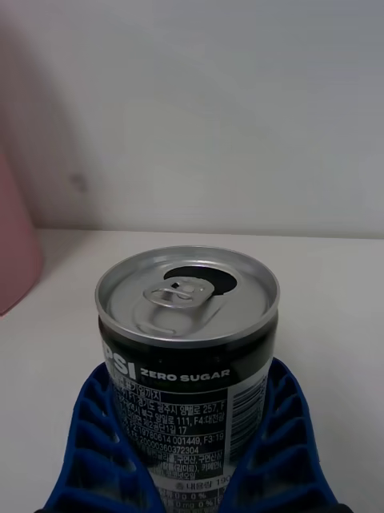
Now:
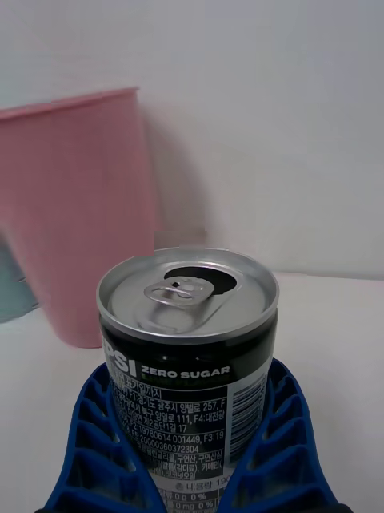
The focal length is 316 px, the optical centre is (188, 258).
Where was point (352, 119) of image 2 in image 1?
[272, 16]
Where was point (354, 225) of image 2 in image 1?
[274, 170]
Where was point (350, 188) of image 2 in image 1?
[270, 120]
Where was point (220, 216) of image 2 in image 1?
[109, 160]
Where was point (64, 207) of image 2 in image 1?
out of view
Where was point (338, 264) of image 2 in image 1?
[258, 221]
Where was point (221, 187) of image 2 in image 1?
[105, 118]
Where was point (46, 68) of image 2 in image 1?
out of view
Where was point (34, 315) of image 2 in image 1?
out of view
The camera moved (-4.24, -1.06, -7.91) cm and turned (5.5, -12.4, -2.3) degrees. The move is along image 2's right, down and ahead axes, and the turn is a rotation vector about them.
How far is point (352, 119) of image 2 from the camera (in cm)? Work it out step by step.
Same point in image 1: (272, 16)
Lens distortion: too large to triangulate
Depth by eye ~ 27.8 cm
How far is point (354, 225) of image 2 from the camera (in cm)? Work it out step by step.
Same point in image 1: (274, 170)
Lens distortion: small
Without the rotation = (274, 170) rotated by (-5.5, 12.4, 2.3) degrees = (354, 201)
Parallax in y = 201 - 225 = -24 px
Pixels from centre = 201 - 258 = -57 px
Depth = (focal length * move down - pixels from centre * move ahead) / parallax = (316 * (-1.06) - (-57) * (-7.91)) / (-24) = (-334.96 - 450.87) / (-24) = -785.83 / (-24) = 32.7 cm
